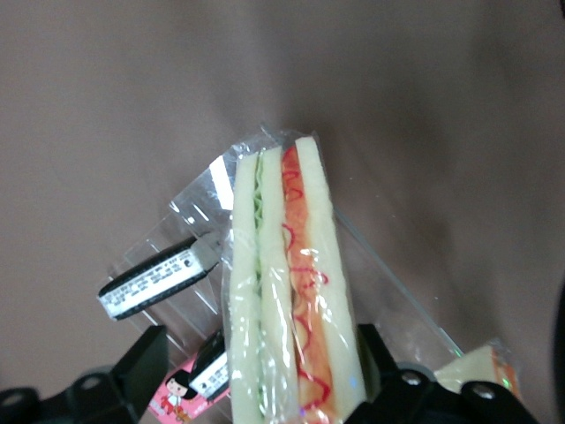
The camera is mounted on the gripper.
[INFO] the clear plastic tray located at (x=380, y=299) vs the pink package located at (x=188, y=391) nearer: pink package
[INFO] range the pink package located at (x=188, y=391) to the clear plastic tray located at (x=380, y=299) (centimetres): 22.2
